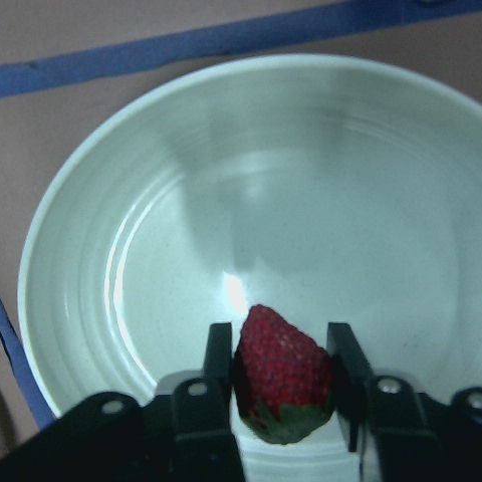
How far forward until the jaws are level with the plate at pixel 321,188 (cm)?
1.8 centimeters

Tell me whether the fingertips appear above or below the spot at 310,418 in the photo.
above

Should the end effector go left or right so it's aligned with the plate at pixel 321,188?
right

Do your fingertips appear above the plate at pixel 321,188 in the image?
no

